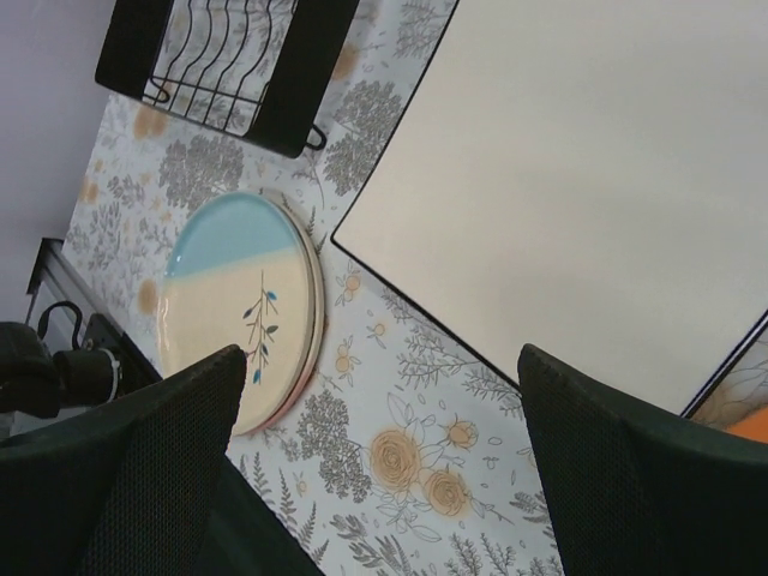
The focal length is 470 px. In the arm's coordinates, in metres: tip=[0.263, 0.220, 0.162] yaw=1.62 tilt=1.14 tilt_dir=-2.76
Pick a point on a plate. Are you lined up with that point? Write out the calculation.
Plate: at (238, 285)
Spot straight below the gripper: (509, 358)
Offset right in the image ≈ -0.244 m
Offset up in the image ≈ 0.065 m
Image right, in the arm's axes = (cos(yaw), sin(yaw)) = (cos(1.62), sin(1.62)) = (-0.049, 0.999)
Image up, in the arm's axes = (-sin(yaw), cos(yaw)) = (-0.999, -0.049)
Move = offset right × image right + offset up × image up = -0.244 × (-0.049, 0.999) + 0.065 × (-0.999, -0.049) = (-0.053, -0.247) m
Target = tip + move = (0.263, 0.220) + (-0.053, -0.247) = (0.210, -0.027) m
Distance to move = √((-0.053)² + (-0.247)²) = 0.253 m
Lined up (within 0.02 m)? 0.253 ≥ 0.02, so no
